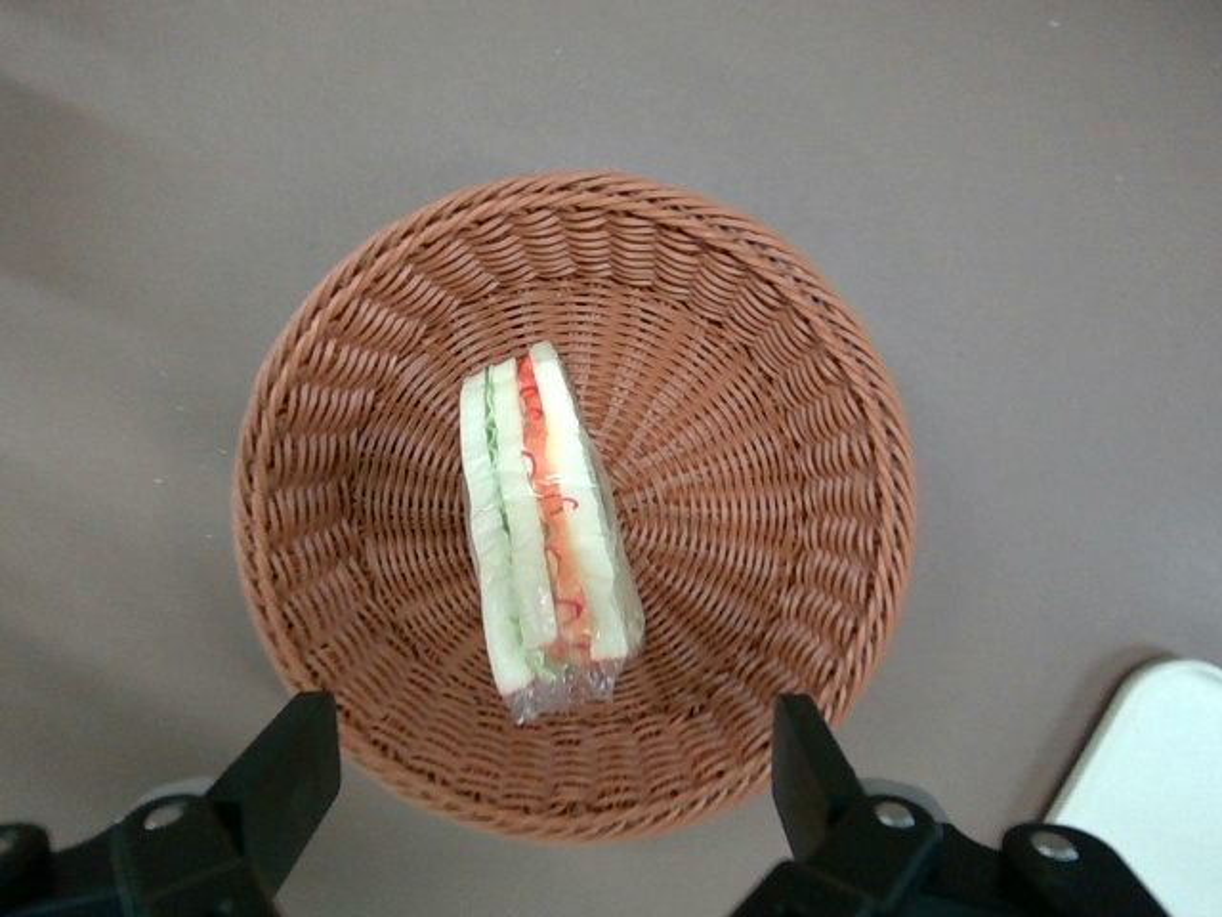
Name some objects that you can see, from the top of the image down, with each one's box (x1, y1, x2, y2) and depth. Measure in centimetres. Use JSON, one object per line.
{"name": "brown wicker basket", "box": [235, 174, 915, 841], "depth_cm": 35.3}
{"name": "wrapped sandwich", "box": [460, 342, 643, 724], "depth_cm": 25.3}
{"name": "white plastic object", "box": [1046, 659, 1222, 917], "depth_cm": 39.3}

